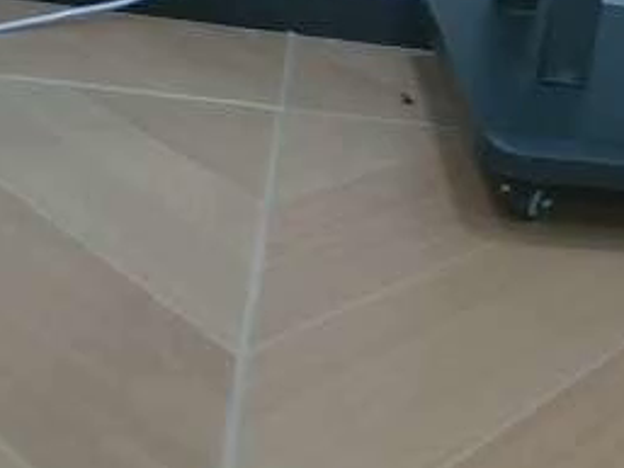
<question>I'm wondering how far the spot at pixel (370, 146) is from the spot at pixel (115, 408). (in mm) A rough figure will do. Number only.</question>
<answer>411</answer>
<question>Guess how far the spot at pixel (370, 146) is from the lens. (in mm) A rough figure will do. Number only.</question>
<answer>845</answer>
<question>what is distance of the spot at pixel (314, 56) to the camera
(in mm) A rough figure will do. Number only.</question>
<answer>1041</answer>
